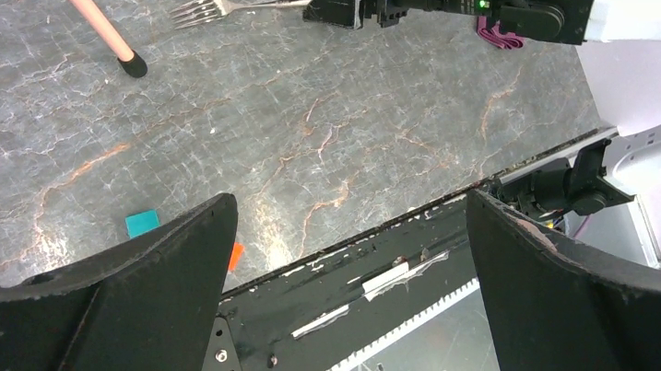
Which side of the fingers is the fork on, and how far over? 6.1 in left.
tcp to the fork along the approach axis, how far About 12.7 in.
